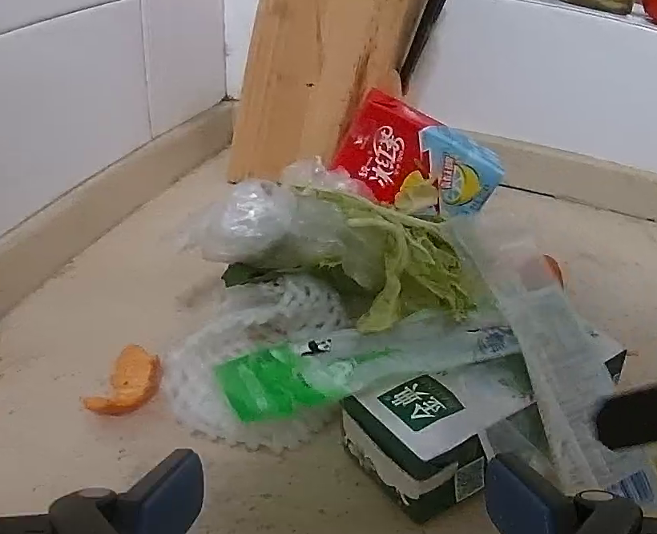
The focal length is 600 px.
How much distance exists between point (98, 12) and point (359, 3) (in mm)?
186

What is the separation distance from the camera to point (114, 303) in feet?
1.168

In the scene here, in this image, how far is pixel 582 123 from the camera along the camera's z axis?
1.554ft

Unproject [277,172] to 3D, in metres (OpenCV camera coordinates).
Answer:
(-0.041, -0.076, 0.475)

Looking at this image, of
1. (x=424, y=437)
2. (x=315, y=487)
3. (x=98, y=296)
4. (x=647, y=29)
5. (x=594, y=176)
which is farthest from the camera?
(x=594, y=176)

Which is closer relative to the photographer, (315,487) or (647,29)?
(315,487)

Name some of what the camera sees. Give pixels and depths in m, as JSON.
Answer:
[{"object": "green-and-white carton", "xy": [420, 433], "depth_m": 0.214}, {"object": "green wrapper", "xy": [276, 385], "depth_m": 0.231}, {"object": "knife block", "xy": [324, 48], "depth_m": 0.413}, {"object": "orange peel", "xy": [127, 389], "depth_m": 0.280}]

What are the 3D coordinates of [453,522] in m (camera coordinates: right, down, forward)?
(0.051, 0.104, 0.225)

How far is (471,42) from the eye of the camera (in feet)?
1.570

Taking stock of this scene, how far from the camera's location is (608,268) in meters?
0.402

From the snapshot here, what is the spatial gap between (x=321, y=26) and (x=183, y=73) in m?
0.158

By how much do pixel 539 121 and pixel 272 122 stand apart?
230 mm

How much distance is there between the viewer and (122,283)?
1.228 feet

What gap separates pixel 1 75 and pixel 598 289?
41.2 cm

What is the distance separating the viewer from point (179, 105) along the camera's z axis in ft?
1.674

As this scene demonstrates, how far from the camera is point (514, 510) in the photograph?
0.108 metres

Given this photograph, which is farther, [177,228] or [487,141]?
[487,141]

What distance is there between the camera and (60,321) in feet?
1.116
